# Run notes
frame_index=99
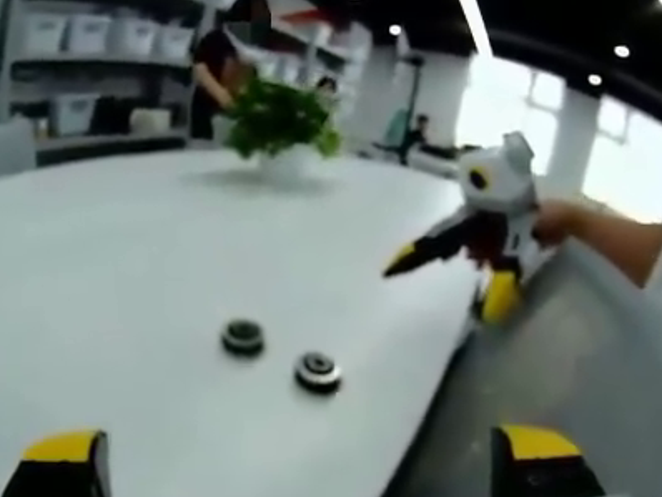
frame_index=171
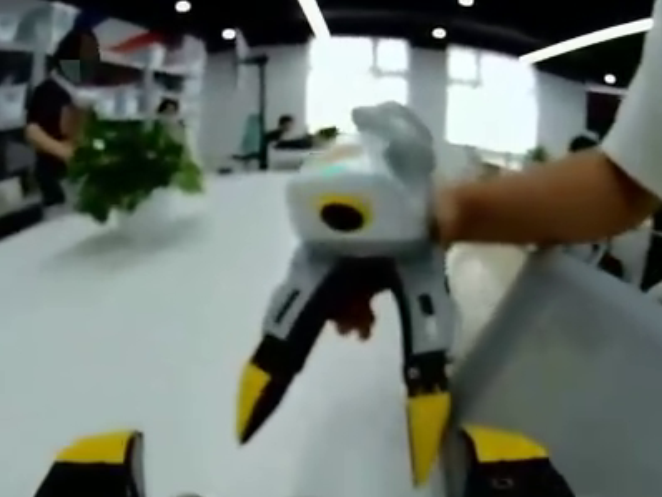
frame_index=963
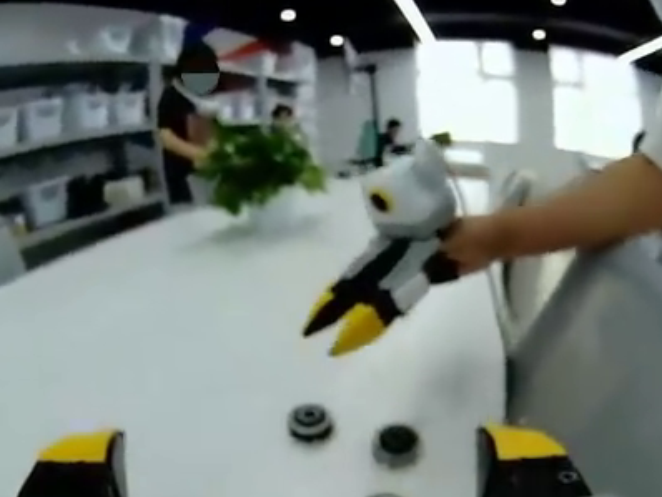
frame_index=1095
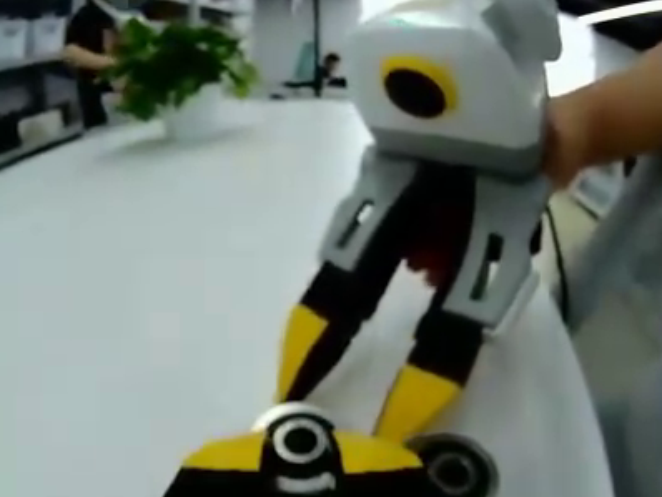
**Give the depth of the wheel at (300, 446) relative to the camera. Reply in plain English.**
Close to 5 inches.

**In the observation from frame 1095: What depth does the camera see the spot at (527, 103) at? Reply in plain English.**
Maybe 4 inches.

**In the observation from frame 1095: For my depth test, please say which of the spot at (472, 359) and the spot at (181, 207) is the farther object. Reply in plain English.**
The spot at (181, 207) is farther.

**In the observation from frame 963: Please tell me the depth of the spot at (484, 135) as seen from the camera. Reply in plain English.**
Somewhere near 183 inches.

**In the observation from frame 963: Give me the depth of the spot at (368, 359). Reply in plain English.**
Estimated at 16 inches.

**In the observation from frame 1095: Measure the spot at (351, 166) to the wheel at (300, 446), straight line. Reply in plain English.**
It comes to 18 inches.

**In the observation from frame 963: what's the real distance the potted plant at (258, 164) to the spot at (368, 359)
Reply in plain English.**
About 24 inches apart.

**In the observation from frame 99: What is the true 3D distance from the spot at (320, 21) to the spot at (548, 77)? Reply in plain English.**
It comes to 132 inches.

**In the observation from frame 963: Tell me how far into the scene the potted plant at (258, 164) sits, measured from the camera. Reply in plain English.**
Around 34 inches.

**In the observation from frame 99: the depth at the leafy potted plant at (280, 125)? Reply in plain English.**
It's 35 inches away.

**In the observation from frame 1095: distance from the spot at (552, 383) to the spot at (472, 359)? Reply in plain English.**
Approximately 4 inches.

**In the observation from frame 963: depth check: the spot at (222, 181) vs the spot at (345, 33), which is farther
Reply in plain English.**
That's the spot at (345, 33).

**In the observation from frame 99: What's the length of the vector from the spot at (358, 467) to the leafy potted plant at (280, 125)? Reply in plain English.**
Approximately 33 inches.

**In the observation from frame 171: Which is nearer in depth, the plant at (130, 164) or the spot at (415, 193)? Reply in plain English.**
The spot at (415, 193), it seems.

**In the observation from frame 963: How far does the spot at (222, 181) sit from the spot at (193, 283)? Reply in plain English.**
About 14 inches, straight-line.

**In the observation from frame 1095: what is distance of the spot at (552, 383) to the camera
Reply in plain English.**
About 7 inches.

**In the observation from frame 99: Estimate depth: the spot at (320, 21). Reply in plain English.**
The spot at (320, 21) sits about 137 inches away.

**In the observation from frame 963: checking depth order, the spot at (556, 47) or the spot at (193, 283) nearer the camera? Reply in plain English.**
The spot at (193, 283) is the nearer one.

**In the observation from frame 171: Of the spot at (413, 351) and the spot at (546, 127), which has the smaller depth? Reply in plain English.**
That would be the spot at (413, 351).

